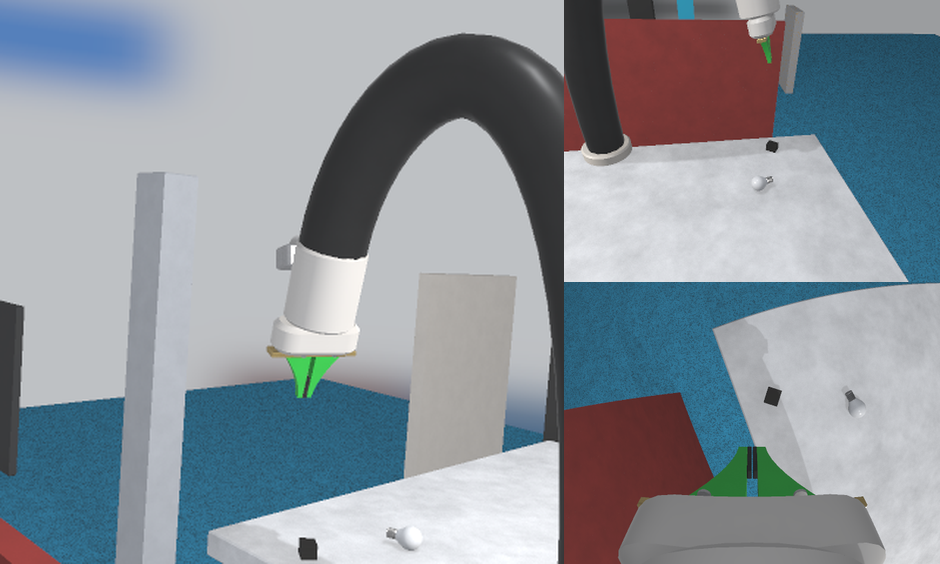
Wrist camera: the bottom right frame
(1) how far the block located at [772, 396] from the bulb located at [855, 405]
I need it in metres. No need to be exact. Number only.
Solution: 0.11
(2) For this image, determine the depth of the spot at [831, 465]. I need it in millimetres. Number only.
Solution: 324
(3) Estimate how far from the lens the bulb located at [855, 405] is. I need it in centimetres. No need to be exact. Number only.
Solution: 29
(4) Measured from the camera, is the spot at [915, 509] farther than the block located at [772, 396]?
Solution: yes
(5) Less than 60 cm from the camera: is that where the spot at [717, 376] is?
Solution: no
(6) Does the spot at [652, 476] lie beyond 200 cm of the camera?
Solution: no
